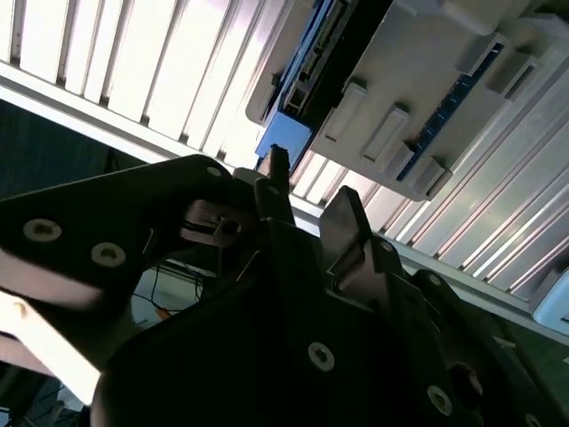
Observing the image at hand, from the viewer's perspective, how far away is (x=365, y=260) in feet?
0.392

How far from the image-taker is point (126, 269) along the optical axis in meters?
0.071

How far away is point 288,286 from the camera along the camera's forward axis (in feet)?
0.261

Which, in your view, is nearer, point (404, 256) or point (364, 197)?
point (364, 197)

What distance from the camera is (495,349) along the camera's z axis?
9.9 cm

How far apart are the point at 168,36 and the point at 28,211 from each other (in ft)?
0.917

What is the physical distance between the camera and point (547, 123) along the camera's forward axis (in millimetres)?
332

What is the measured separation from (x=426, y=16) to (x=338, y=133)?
0.117 metres

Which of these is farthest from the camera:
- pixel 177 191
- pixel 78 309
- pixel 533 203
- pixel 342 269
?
pixel 533 203

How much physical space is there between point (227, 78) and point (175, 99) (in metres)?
0.054

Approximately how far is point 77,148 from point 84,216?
4.507 ft

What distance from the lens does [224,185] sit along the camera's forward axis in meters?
0.112

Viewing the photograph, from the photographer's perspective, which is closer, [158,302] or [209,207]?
[209,207]

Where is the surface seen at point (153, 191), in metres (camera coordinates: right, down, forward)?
(-0.035, -0.005, 0.094)

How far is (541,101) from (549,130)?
32mm

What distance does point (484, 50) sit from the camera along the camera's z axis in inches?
10.92

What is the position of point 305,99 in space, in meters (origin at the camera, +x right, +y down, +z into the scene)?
(0.011, -0.056, 0.176)

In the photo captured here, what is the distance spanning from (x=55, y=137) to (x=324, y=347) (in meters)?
1.445

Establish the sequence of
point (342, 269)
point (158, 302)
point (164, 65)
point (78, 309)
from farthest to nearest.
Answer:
point (158, 302), point (164, 65), point (342, 269), point (78, 309)

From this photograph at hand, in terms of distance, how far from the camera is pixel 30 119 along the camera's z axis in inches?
47.23

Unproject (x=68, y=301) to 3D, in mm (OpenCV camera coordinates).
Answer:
(-41, 17, 67)

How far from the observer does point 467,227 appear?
0.396 metres

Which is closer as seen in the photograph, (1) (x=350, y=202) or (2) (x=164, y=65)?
(1) (x=350, y=202)
